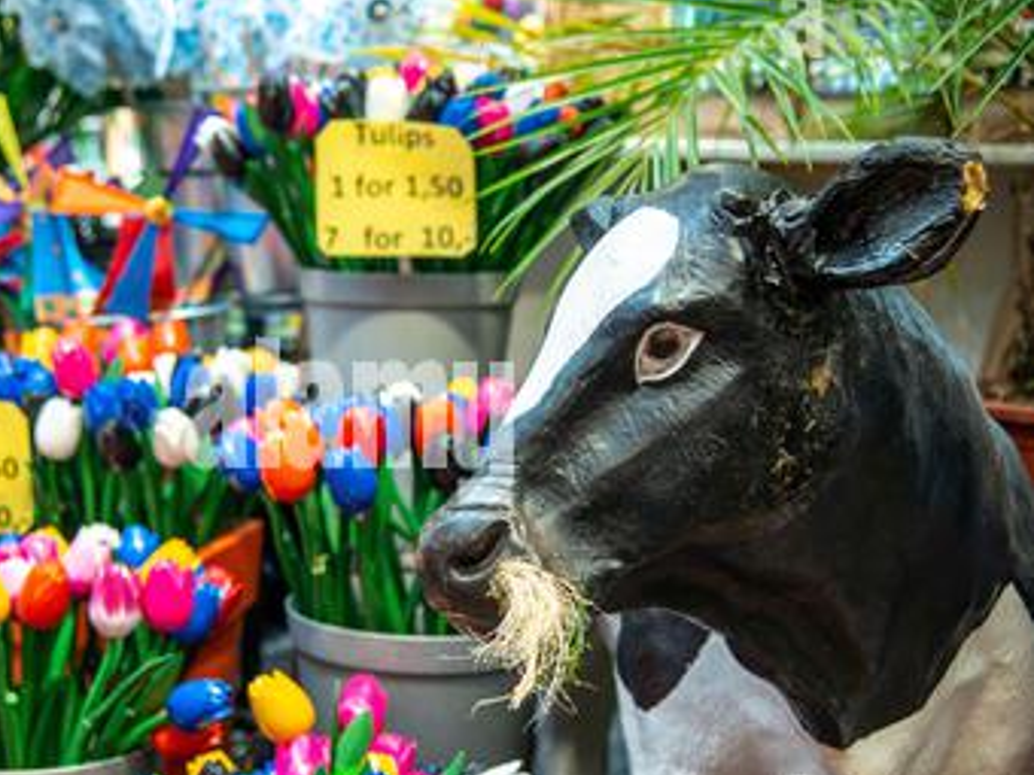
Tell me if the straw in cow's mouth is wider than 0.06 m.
yes

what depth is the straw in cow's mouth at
about 1.78 m

